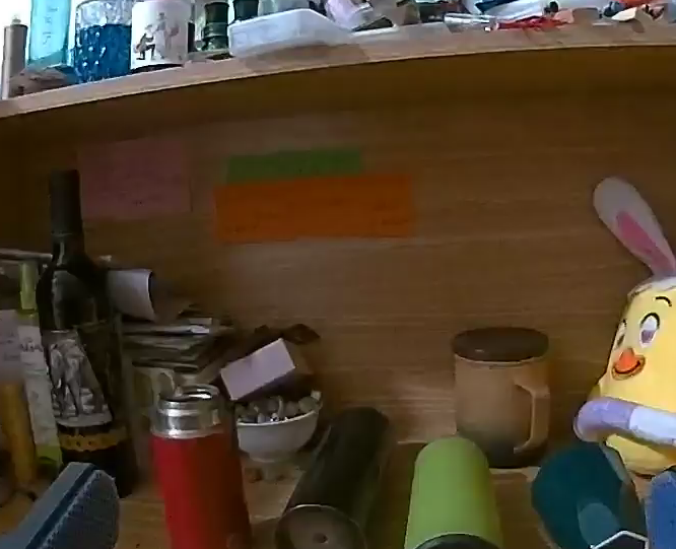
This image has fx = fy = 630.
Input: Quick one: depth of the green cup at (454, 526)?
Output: approximately 34.3 centimetres
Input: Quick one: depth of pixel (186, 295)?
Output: approximately 69.2 centimetres
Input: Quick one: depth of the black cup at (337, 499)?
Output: approximately 40.8 centimetres
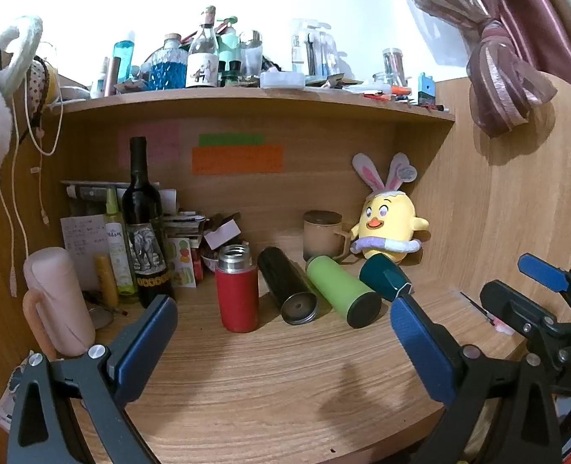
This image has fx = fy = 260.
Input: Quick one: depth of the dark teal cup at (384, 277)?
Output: approximately 44.2 centimetres
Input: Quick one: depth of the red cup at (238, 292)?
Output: approximately 34.9 centimetres
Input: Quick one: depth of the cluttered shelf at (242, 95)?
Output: approximately 32.4 centimetres
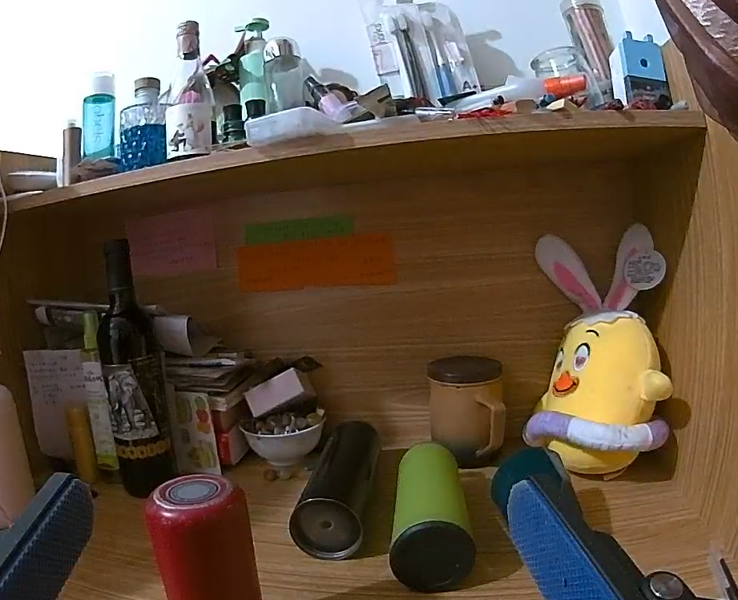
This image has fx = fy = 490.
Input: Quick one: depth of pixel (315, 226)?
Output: approximately 64.0 centimetres
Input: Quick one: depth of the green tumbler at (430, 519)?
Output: approximately 33.3 centimetres
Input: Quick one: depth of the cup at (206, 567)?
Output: approximately 23.6 centimetres
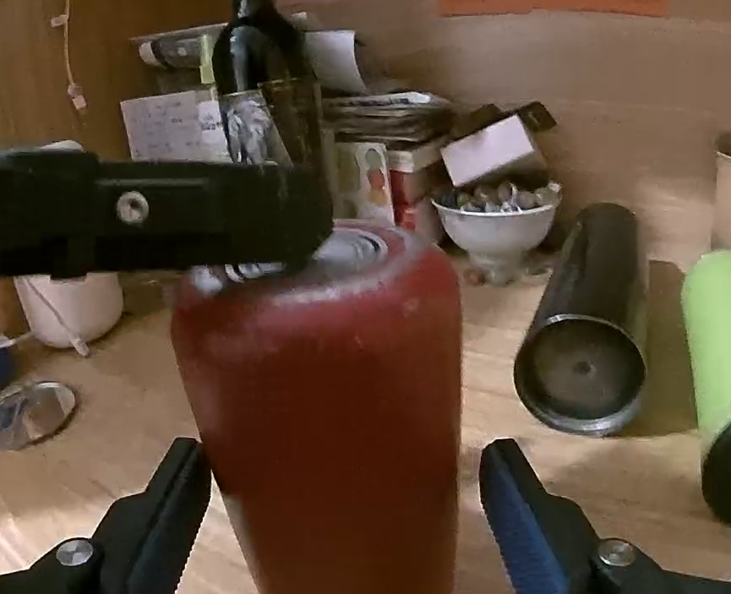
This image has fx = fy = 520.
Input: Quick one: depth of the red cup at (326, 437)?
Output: approximately 8.9 centimetres
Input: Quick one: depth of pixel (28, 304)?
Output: approximately 34.0 centimetres
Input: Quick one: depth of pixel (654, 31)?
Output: approximately 35.0 centimetres
